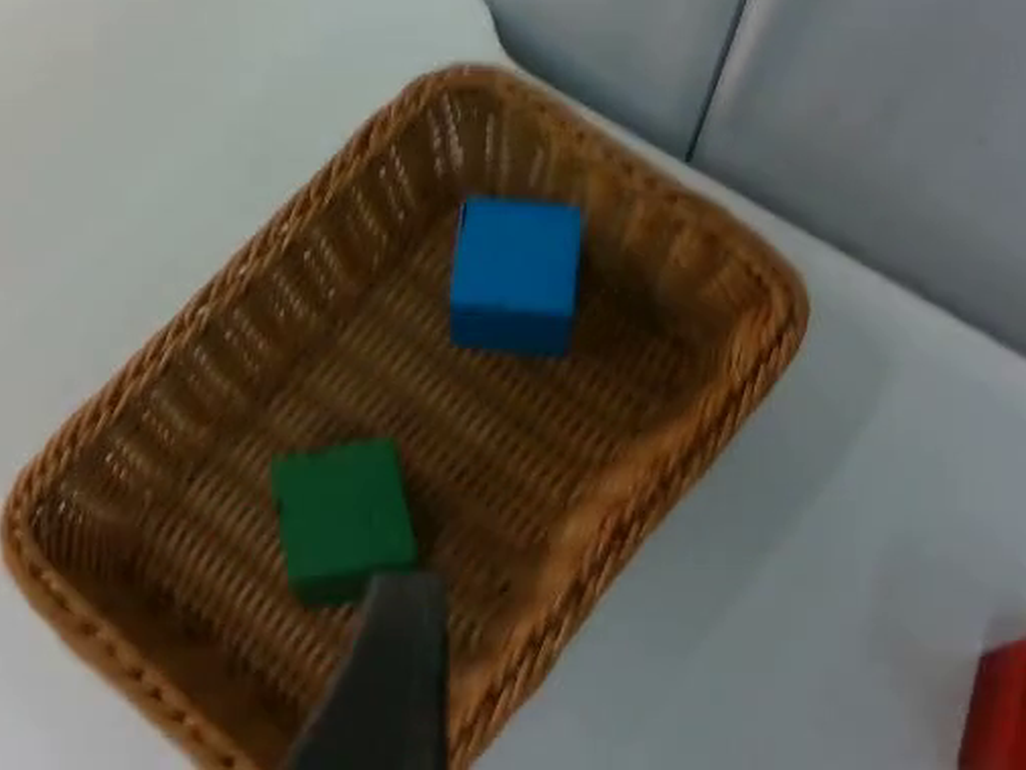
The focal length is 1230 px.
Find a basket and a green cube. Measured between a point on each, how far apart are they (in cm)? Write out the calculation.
Basket: pixel (173, 345), depth ≈ 48.9 cm
Green cube: pixel (343, 517), depth ≈ 45.9 cm
Offset in the image plane ≈ 9.3 cm
Depth offset = 48.9 - 45.9 = 3.0 cm
Straight-line distance = √(offset in the image plane² + depth offset²) = √(9.3² + 3.0²) = 9.8 cm
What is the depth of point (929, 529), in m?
0.508
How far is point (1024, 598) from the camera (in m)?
0.495
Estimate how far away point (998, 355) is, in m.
0.537
